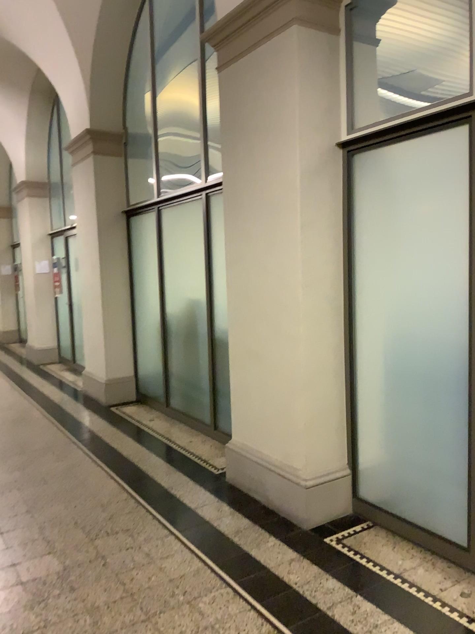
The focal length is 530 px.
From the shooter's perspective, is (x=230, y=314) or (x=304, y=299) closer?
(x=304, y=299)

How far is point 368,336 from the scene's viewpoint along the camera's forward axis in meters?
3.01

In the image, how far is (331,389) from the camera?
3080 mm

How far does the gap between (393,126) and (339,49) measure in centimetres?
62

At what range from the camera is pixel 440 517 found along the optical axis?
8.72 ft

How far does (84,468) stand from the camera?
13.2 feet

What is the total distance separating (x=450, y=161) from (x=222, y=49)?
6.03 ft

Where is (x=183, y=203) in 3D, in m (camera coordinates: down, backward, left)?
(-0.99, -4.89, 0.50)

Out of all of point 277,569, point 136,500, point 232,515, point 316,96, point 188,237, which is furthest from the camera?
point 188,237

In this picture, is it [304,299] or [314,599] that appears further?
[304,299]

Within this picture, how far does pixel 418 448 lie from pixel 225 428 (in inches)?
82.6

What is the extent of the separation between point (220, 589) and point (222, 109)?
278cm

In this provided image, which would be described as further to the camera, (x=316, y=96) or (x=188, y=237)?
(x=188, y=237)

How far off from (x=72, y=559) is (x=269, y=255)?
198 cm

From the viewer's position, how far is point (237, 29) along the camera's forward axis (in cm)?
334

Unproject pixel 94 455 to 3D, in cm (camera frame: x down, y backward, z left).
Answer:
(118, -429, 116)

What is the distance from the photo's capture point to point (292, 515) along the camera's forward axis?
3070 millimetres

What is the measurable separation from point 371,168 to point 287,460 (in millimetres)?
1770

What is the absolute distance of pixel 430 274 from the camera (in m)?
2.63

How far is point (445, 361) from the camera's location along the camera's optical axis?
2604mm

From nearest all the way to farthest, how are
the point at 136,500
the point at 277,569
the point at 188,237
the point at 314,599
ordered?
the point at 314,599, the point at 277,569, the point at 136,500, the point at 188,237

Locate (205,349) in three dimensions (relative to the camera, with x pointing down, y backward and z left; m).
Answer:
(0.35, -4.64, 0.27)

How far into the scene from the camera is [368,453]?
306 cm
